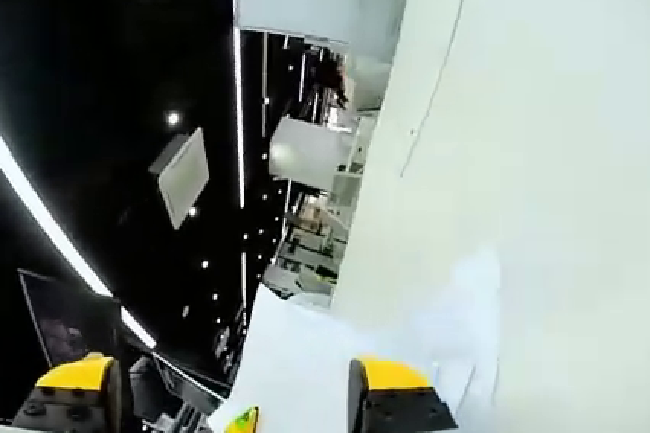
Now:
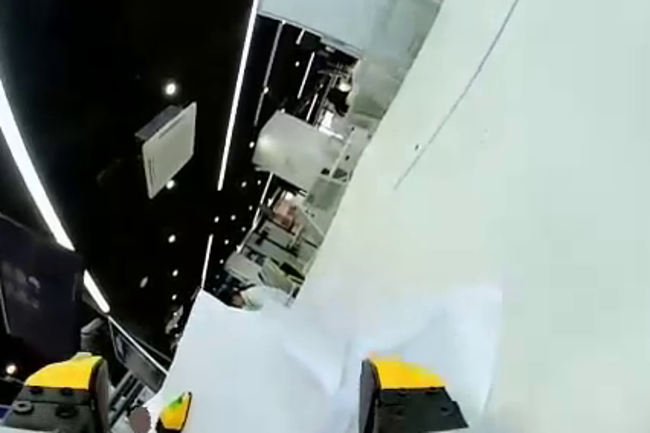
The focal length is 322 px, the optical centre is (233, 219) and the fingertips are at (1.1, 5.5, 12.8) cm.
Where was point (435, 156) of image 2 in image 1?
[430, 136]
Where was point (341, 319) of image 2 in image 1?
[375, 311]
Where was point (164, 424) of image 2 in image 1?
out of view
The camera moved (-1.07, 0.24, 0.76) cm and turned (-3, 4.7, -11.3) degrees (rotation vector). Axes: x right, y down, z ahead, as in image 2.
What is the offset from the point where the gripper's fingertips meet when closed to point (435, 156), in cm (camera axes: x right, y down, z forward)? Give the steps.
Match in image 1: (430, 136)
Lens distortion: too large to triangulate
Depth by eye ≈ 25.2 cm
Right of the camera ≈ 18.8 cm
Down from the camera ≈ -5.9 cm
Offset = (right, down, depth) - fingertips = (18.8, -5.9, 25.2) - (1.1, 5.5, 12.8) = (17.7, -11.4, 12.4) cm
Would the fingertips close on that exact spot? no
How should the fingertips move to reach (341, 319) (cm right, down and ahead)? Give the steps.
Match in image 1: (375, 311)
Lens distortion: too large to triangulate
Depth by eye ≈ 30.7 cm
Right of the camera ≈ 11.1 cm
Down from the camera ≈ 10.3 cm
Offset = (right, down, depth) - fingertips = (11.1, 10.3, 30.7) - (1.1, 5.5, 12.8) = (10.0, 4.8, 17.9) cm
Would the fingertips close on that exact spot? no
